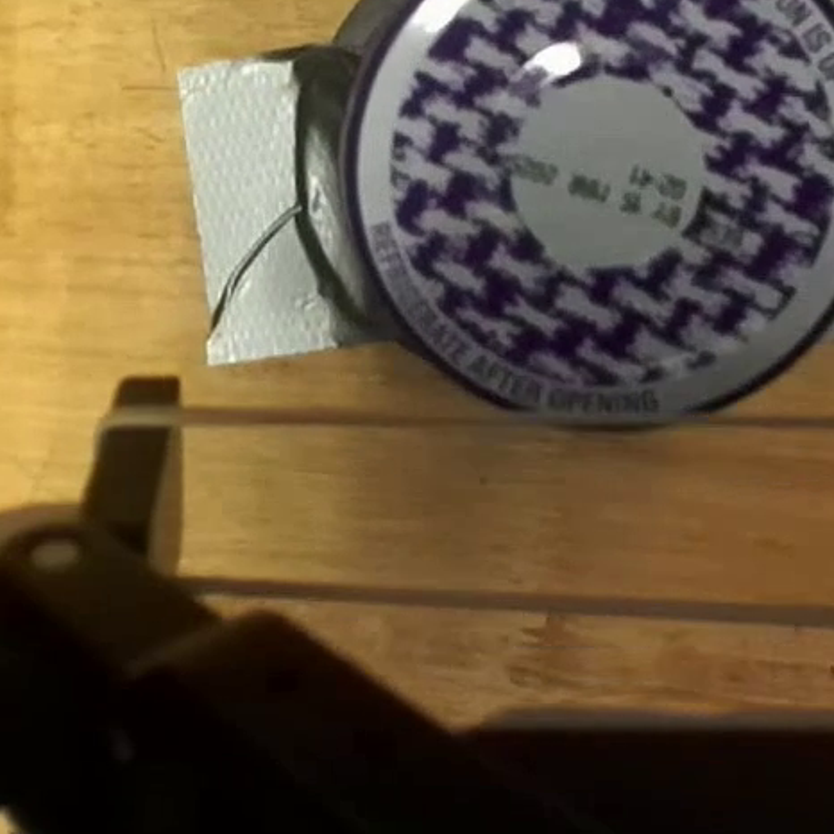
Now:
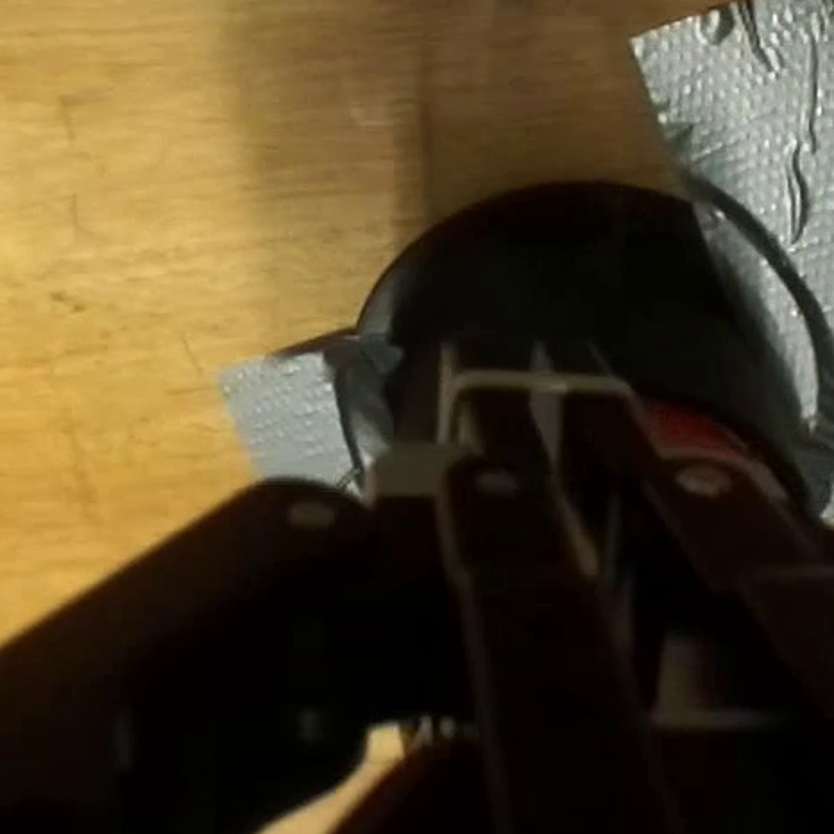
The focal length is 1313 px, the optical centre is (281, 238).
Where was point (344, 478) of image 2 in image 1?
[283, 217]
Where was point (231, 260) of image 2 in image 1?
out of view
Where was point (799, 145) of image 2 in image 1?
out of view
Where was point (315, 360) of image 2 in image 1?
[283, 73]
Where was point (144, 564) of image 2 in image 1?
on the gripper
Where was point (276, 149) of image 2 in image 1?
out of view
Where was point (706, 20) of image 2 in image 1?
out of view
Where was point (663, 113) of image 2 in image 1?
out of view
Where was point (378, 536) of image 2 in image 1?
on the gripper
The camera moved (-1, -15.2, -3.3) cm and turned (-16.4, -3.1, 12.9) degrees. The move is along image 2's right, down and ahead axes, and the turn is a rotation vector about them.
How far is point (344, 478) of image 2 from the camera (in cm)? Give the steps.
Match in image 1: (283, 217)
Lens distortion: small
With the camera's turn undone = (283, 217) rotated by (16.4, 3.1, -12.9) degrees = (307, -177)
Shift in y = -177 - 478 = -655 px
Pixels from centre = -177 - 238 = -415 px
Depth = (focal length · move down - pixels from centre · move ahead) / shift = (1313 · (-15.2) - (-415) · (-3.3)) / (-655) = (-19957.6 - 1369.5) / (-655) = -21327.1 / (-655) = 32.6 cm
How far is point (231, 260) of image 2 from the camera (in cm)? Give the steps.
Match in image 1: out of view, so can't triangulate
Estimated depth ≈ 30.7 cm
